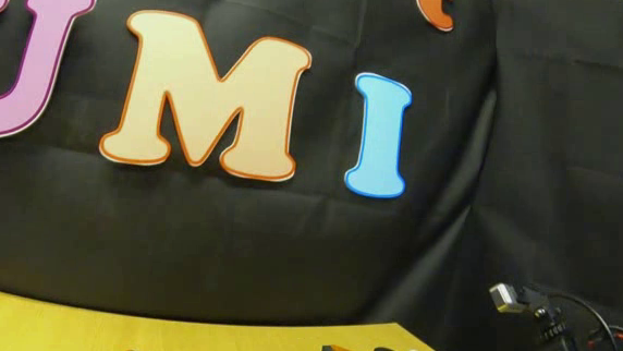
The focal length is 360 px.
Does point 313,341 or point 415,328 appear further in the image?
point 415,328

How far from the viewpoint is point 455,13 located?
0.92 m

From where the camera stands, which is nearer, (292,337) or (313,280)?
(292,337)

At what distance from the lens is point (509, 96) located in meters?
0.99

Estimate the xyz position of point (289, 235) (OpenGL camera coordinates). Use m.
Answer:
(-0.043, -0.139, -0.700)

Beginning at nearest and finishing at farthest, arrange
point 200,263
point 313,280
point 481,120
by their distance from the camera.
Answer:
point 200,263
point 313,280
point 481,120

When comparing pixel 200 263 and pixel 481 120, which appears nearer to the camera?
pixel 200 263

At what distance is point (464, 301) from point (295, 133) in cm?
77.7

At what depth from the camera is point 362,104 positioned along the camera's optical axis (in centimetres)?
76.3

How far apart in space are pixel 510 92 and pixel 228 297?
3.507 ft

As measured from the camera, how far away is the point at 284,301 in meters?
0.72

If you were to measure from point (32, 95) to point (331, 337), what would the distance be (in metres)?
0.80

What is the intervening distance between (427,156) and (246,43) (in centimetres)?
55.0

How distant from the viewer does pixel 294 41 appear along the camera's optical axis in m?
0.66

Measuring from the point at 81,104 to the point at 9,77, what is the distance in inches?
5.62

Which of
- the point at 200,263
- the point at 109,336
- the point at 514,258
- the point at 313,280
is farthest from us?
the point at 514,258

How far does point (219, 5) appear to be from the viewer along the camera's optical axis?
1.866 ft

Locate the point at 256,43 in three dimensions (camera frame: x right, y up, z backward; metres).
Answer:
(-0.092, 0.285, -0.612)

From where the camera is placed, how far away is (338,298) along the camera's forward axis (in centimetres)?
80.7

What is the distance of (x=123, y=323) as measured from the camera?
0.51 meters

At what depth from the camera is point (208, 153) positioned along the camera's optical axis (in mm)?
589

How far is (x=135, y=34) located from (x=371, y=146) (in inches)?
21.55

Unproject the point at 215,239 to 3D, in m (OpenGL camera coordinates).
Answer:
(-0.177, -0.134, -0.619)
